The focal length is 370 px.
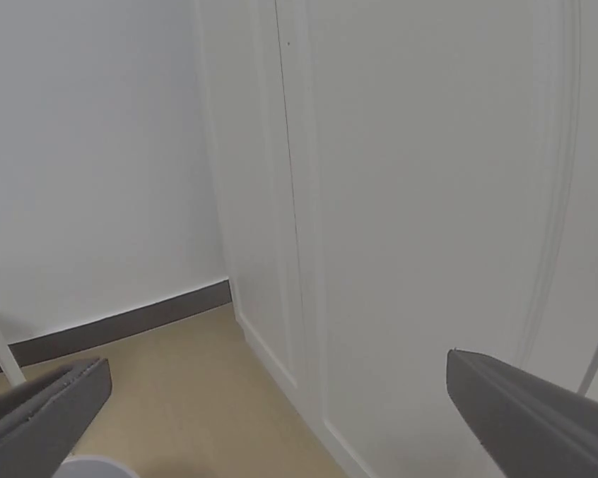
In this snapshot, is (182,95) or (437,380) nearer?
(437,380)

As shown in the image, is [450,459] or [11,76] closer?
[450,459]

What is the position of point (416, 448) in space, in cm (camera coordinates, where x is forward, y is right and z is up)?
(43.2, 15.0, -26.8)

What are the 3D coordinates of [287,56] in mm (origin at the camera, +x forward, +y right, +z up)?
(418, -12, 226)

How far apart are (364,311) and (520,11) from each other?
35.5 cm

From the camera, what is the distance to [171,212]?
1.04 metres

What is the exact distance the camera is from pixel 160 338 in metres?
1.10

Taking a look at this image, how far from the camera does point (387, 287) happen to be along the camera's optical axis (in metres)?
0.39

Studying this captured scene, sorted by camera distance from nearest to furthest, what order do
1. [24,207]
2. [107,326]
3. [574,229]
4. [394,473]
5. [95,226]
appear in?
[574,229]
[394,473]
[24,207]
[95,226]
[107,326]

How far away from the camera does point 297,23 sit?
1.238ft

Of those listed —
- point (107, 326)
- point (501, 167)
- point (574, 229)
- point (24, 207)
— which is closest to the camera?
point (574, 229)

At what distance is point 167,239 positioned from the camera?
1.06 metres

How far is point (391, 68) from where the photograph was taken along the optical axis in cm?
28.7

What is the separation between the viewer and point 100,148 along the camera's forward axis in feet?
2.83

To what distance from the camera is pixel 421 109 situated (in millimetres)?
278

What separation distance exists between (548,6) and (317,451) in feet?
2.78

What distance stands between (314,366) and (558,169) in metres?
0.52

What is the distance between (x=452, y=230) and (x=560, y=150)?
0.376 feet

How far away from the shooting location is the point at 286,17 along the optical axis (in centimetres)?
39.0

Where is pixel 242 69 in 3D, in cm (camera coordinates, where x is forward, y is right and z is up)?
(53.5, -8.8, 26.8)

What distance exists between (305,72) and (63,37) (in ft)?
2.40

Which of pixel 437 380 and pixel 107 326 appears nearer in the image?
pixel 437 380

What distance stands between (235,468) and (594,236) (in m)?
0.79
